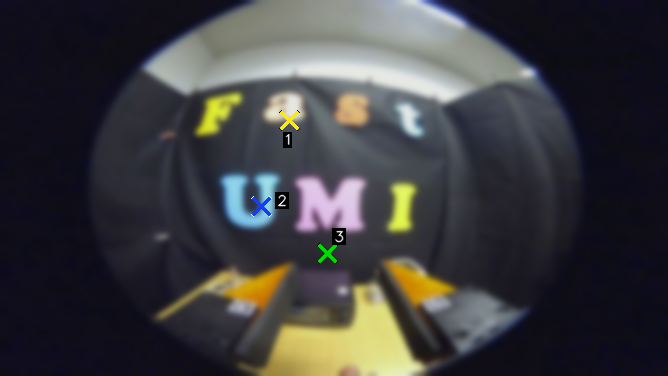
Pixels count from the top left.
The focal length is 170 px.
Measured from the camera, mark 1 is 32.4 inches away.
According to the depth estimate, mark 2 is 31.9 inches from the camera.
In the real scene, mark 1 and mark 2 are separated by 21.8 inches, point to point.
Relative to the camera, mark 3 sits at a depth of 33.6 inches.
